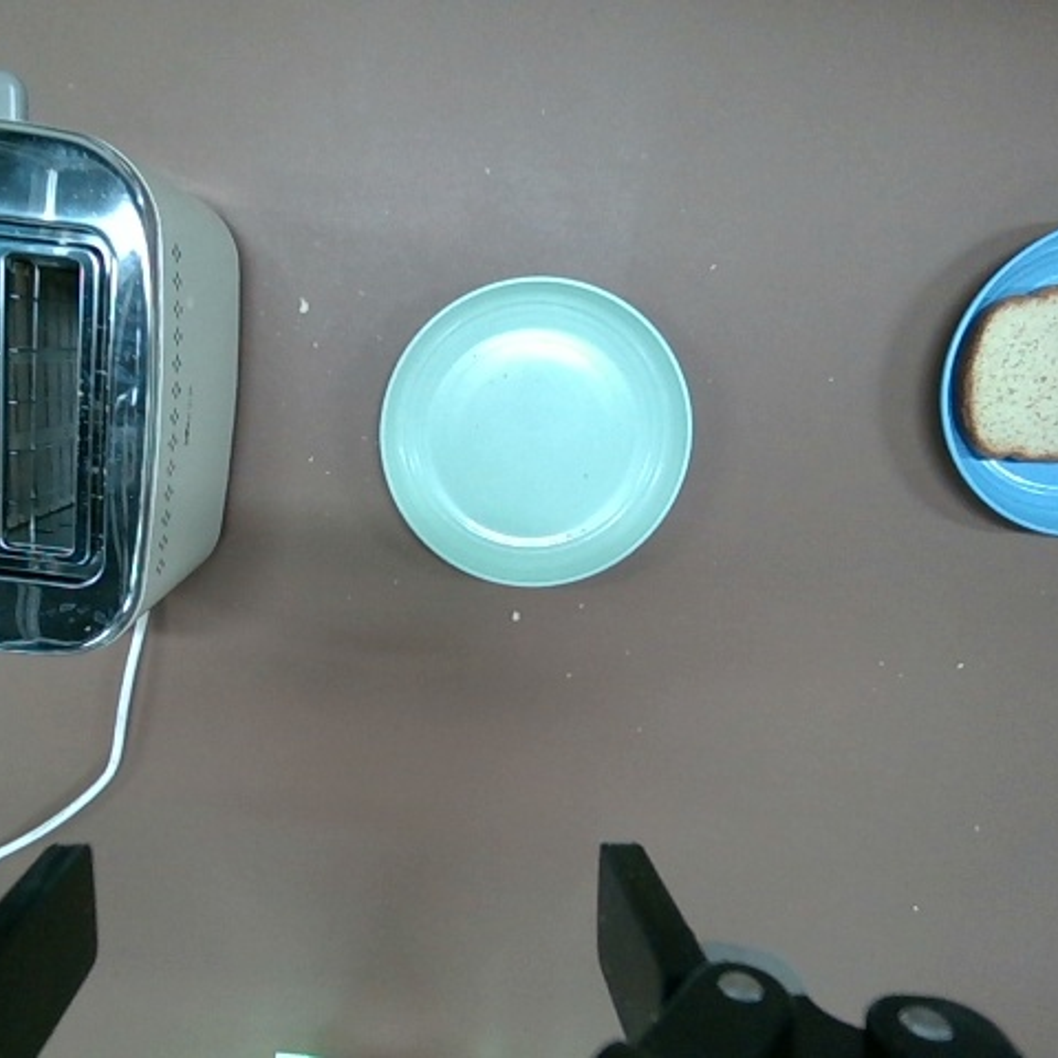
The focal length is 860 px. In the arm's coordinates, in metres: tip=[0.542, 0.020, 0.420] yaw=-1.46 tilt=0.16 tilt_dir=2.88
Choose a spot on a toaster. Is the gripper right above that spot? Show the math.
Toaster: pixel (25, 375)
Going straight down, the gripper lands at: (425, 481)
Offset right in the picture: about -0.186 m
Offset up in the picture: about 0.081 m
Picture right, in the arm's axes = (cos(yaw), sin(yaw)) = (cos(-1.46), sin(-1.46)) = (0.111, -0.994)
Picture up, in the arm's axes = (-sin(yaw), cos(yaw)) = (0.994, 0.111)
Move = offset right * picture right + offset up * picture up = -0.186 * (0.111, -0.994) + 0.081 * (0.994, 0.111) = (0.060, 0.194) m
Goal = tip + move = (0.542, 0.020) + (0.060, 0.194) = (0.602, 0.214) m
Length of the move = sqrt(0.060^2 + 0.194^2) = 0.203 m
Lined up (within 0.02 m)? 0.203 >= 0.02, so no
